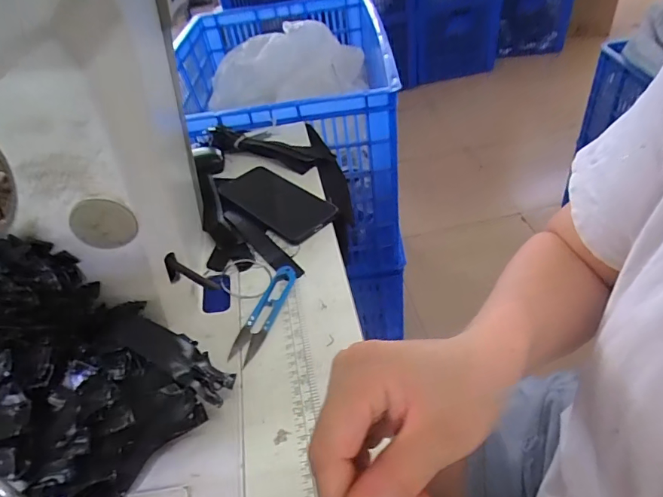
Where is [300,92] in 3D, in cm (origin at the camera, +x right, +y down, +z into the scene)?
(-8.6, -43.1, 122.9)

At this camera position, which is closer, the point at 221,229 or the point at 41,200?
the point at 41,200

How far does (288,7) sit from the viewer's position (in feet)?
4.716

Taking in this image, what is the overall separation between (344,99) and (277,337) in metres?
0.477

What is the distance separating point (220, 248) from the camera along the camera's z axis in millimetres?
521

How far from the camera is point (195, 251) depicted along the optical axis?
0.502 metres

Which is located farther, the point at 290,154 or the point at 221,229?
the point at 290,154

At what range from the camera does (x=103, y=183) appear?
321 mm

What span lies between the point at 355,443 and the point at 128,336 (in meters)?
0.245

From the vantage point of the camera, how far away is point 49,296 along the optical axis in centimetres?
33.4

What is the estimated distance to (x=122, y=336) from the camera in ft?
1.166

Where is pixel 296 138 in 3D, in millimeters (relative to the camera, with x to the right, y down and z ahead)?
(-57, -181, 730)

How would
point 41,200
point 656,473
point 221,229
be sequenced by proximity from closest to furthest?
point 656,473
point 41,200
point 221,229

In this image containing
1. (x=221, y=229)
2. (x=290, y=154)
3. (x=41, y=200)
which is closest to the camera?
(x=41, y=200)

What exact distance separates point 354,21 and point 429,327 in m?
1.028

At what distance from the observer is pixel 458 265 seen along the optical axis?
5.403 ft

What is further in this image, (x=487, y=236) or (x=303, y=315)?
(x=487, y=236)

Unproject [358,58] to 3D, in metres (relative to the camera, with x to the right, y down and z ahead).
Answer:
(0.073, -0.518, 1.214)

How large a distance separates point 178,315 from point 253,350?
0.083 metres

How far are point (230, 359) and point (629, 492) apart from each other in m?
0.309

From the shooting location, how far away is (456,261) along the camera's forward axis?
1651 mm

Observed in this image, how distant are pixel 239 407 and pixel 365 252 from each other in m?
0.629

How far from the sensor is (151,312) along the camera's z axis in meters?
0.415
